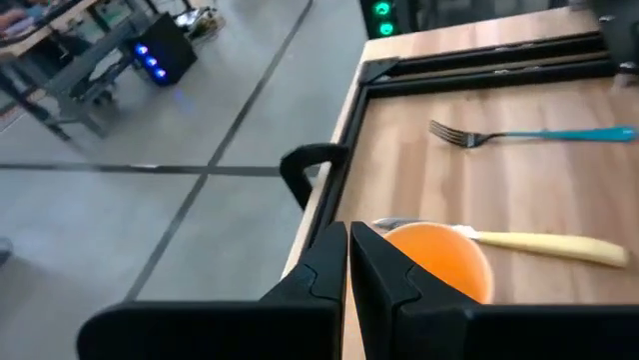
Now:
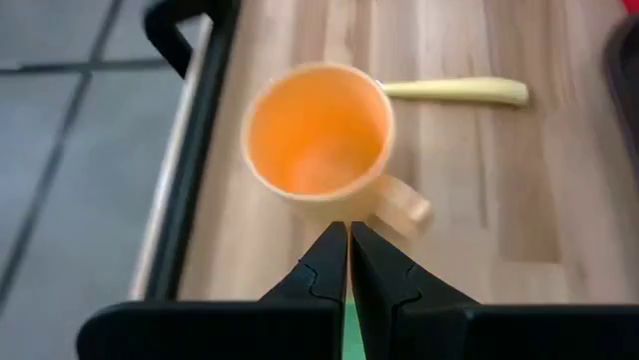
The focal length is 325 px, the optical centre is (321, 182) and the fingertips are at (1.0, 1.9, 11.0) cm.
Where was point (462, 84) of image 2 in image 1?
[555, 240]
